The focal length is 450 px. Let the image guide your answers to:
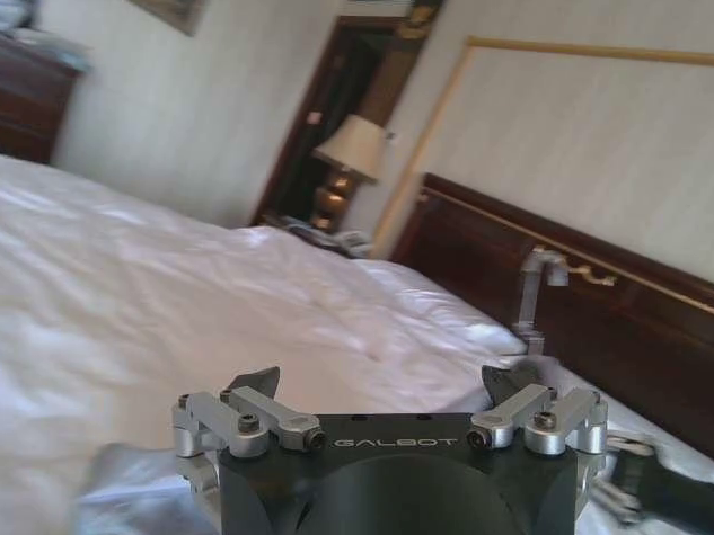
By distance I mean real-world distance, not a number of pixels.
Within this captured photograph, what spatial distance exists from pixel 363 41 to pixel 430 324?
309.3 cm

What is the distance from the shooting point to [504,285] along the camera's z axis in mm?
2088

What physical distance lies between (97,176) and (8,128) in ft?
2.588

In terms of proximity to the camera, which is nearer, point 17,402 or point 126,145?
point 17,402

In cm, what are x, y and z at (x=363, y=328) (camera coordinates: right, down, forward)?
(1.9, 16.9, 122.7)

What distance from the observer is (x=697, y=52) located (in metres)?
1.758

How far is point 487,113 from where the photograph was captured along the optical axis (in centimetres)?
241.2

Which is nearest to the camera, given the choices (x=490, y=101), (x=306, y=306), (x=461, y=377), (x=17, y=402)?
(x=17, y=402)

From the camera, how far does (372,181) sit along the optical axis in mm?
2826

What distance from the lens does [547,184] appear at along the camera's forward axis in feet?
6.847

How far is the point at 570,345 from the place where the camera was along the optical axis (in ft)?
6.003

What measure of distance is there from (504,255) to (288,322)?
1.363 metres

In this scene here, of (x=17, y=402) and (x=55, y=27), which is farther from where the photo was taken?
(x=55, y=27)

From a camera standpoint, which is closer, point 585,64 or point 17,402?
point 17,402

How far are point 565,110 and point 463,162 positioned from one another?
56.6cm

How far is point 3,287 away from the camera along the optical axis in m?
0.682

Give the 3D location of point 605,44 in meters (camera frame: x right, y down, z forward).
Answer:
(1.137, -1.024, 2.028)

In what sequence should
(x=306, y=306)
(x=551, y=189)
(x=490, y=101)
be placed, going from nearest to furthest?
(x=306, y=306)
(x=551, y=189)
(x=490, y=101)

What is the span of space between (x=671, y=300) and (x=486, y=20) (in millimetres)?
1855

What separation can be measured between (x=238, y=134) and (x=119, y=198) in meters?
2.403

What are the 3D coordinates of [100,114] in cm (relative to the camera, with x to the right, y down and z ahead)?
(-176.7, -105.9, 306.1)

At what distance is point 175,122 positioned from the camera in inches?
132.08

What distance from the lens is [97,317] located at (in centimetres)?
72.1
